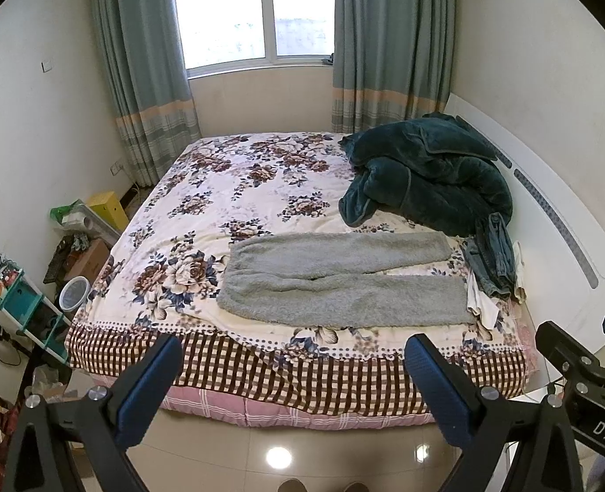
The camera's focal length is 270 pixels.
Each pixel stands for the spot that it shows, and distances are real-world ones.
Input: What's the straight distance from the point at (x=269, y=164) over to the point at (x=395, y=166)? Reply in plain English.
Output: roughly 0.69 m
Input: So how far is the point at (x=68, y=347) from the point at (x=481, y=178)? Reply in plain English.
Output: 1.77 m
Input: From where the camera stands, is the point at (x=145, y=83) or the point at (x=68, y=347) closer? Reply in plain English.
Output: The point at (x=68, y=347), by the look of it.
Input: For this image, determine the depth of the point at (x=481, y=178). Reply in plain English.
Output: Looks like 0.92 m.
Input: How far off is the point at (x=269, y=164) from whoever took this picture? Reply in plain English.
Output: 1.40 m from the camera.
Input: what depth is the point at (x=272, y=138) at
Reply in plain English.
Output: It's 1.66 m away.
Input: Which is nearer to the camera, would you say: the point at (x=254, y=166) or the point at (x=395, y=166)? Reply in plain English.
Output: I'd say the point at (x=395, y=166).
